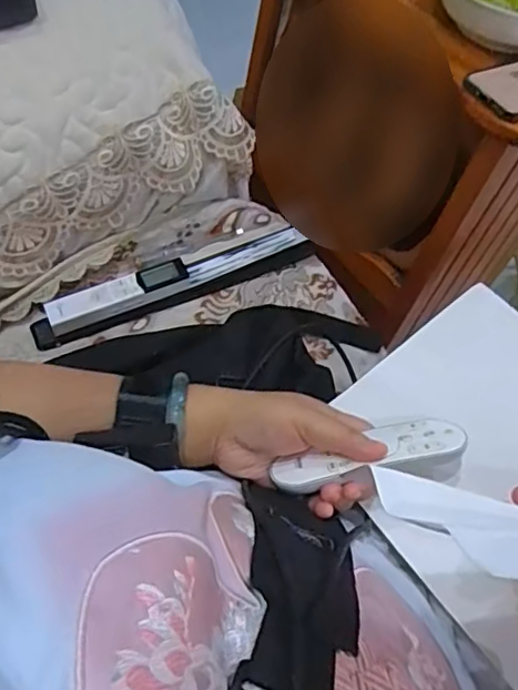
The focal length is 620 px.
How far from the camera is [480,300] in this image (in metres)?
0.498

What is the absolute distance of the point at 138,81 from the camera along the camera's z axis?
0.578 meters

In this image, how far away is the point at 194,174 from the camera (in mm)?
660

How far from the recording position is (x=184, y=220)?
2.318 ft

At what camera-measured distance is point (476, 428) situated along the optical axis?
0.477 metres

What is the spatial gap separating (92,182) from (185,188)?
0.347 feet

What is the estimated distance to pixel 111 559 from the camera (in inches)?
9.61

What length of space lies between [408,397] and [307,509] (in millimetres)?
131

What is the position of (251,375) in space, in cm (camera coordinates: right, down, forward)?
(-0.8, 2.6, 53.7)

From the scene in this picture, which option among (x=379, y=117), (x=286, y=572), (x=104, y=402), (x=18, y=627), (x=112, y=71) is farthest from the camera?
(x=379, y=117)

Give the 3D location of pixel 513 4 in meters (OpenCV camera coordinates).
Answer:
(0.273, -0.368, 0.685)

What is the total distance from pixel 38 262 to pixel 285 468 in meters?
0.350

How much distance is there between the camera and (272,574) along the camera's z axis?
1.050 ft

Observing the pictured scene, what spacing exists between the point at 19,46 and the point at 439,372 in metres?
0.467

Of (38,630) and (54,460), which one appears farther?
(54,460)

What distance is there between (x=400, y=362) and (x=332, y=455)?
11.2 cm

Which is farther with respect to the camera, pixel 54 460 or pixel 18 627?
pixel 54 460

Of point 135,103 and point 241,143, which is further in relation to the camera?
point 241,143

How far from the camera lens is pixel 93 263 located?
0.667 meters

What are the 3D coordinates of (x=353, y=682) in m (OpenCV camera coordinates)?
(0.042, 0.154, 0.291)

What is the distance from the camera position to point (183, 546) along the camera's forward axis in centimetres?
27.0

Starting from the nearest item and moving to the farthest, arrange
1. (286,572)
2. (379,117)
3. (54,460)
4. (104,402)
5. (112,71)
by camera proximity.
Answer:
(54,460) → (286,572) → (104,402) → (112,71) → (379,117)

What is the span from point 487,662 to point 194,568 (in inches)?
9.47
